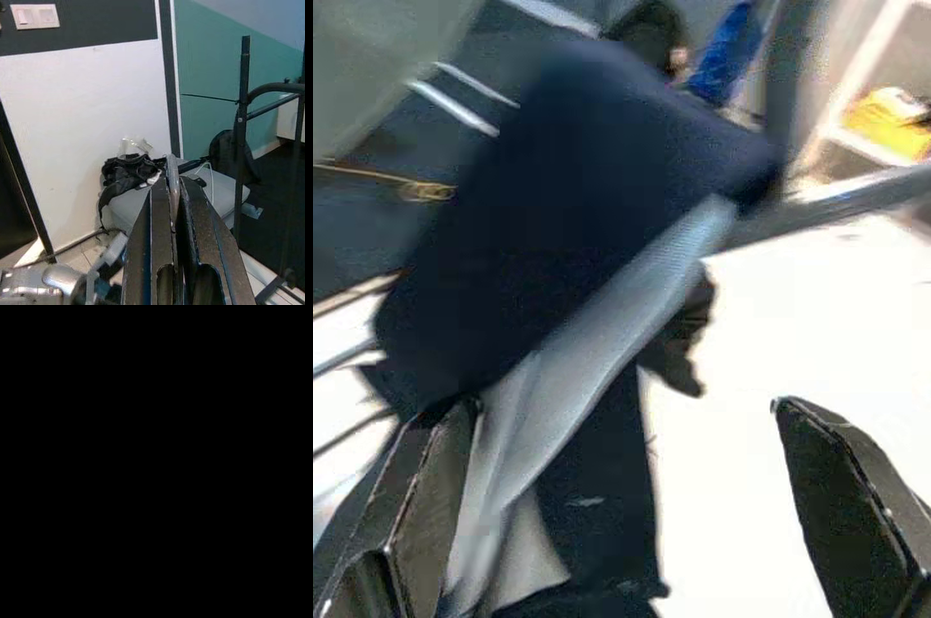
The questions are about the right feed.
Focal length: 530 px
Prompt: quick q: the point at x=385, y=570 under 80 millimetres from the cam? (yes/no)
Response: Yes

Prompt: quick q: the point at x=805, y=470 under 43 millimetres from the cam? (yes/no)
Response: No

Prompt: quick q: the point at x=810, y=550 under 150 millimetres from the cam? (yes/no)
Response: Yes

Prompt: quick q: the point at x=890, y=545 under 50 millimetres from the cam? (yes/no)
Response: No

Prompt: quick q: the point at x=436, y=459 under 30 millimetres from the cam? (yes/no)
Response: No

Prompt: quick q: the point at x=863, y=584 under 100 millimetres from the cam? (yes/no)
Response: Yes

